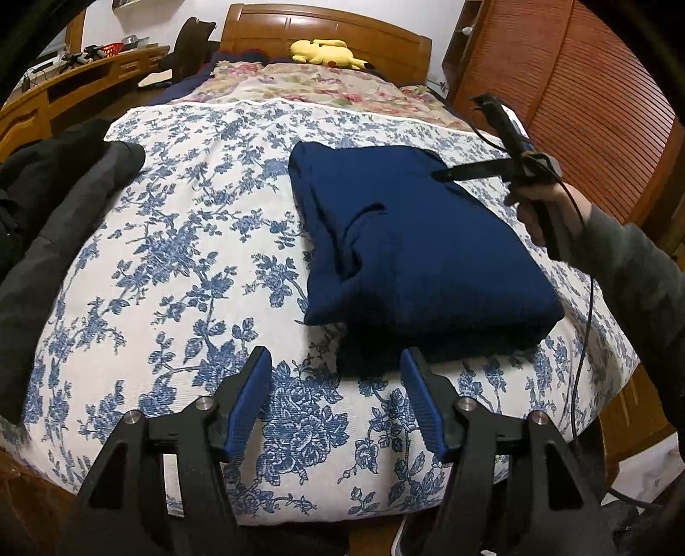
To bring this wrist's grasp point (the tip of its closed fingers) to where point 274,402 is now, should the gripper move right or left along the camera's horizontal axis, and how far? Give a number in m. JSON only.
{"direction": "left", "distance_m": 0.031}

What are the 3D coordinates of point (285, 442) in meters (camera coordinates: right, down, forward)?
(-0.025, 0.075, 0.110)

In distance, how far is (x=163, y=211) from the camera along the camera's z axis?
0.734ft

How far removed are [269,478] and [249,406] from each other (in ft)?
0.16

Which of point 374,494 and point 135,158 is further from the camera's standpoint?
point 135,158

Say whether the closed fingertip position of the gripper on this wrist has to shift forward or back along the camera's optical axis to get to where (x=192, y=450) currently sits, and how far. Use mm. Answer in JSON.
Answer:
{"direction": "back", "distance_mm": 76}

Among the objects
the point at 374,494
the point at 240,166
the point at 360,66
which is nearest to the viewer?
the point at 374,494

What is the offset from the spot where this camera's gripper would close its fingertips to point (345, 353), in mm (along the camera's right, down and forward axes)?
(5, 4, 23)

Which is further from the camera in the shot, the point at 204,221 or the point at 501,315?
the point at 204,221

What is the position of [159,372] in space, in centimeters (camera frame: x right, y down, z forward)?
(-9.8, 4.7, 11.7)

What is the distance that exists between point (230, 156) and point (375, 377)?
13.23 inches

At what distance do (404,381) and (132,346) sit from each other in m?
0.16

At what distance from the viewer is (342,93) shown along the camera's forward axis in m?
0.84

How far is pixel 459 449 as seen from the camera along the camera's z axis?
0.06 meters

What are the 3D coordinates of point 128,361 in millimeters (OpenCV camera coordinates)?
(-123, 43, 116)

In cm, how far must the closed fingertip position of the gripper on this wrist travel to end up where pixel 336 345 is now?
2.7

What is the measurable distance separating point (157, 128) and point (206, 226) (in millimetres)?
382

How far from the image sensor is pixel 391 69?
1311mm

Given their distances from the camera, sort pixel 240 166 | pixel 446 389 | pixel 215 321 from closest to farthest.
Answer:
pixel 446 389 → pixel 215 321 → pixel 240 166

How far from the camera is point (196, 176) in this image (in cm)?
27.4

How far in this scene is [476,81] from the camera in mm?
1020

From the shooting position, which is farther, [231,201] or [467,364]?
[231,201]

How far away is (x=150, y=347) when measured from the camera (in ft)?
0.41

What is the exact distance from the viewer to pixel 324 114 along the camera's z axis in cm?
52.3

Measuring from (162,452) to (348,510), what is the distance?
98 mm

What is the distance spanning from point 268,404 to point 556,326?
308 mm

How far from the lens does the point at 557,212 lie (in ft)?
0.70
